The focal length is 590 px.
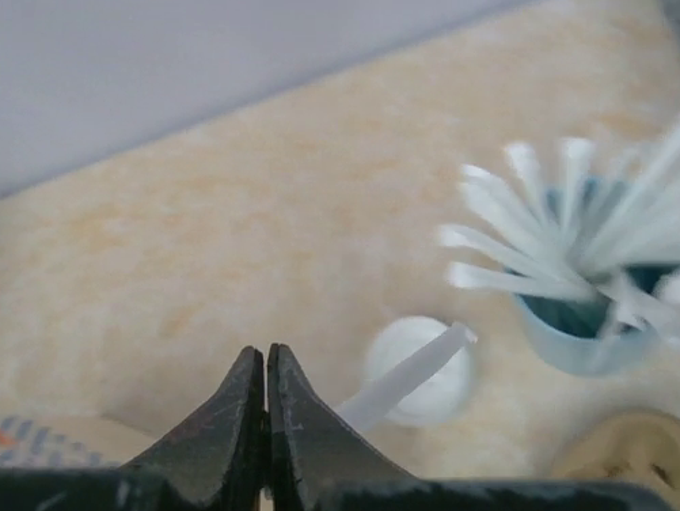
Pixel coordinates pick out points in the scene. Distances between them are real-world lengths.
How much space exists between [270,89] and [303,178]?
0.130 m

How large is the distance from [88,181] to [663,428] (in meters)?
0.701

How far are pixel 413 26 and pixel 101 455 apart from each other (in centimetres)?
52.5

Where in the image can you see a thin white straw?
[401, 379]

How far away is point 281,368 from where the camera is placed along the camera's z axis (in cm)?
12.2

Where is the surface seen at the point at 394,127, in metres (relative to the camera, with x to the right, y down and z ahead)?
(0.055, -0.135, 0.633)

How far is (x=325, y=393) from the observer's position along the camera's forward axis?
0.566 meters

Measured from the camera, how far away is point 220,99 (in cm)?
70.8

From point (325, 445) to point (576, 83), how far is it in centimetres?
57.4

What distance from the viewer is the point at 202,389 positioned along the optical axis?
24.15 inches

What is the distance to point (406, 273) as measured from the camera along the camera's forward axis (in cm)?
57.7

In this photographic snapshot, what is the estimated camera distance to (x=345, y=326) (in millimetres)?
580

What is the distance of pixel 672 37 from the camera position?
0.562 m

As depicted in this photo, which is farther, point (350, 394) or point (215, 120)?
point (215, 120)

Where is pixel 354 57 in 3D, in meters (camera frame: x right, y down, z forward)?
(0.015, -0.222, 0.671)

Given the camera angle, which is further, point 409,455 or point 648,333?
point 409,455

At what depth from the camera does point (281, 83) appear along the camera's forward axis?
695 millimetres

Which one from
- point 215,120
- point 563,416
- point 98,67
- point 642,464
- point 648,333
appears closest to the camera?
point 648,333
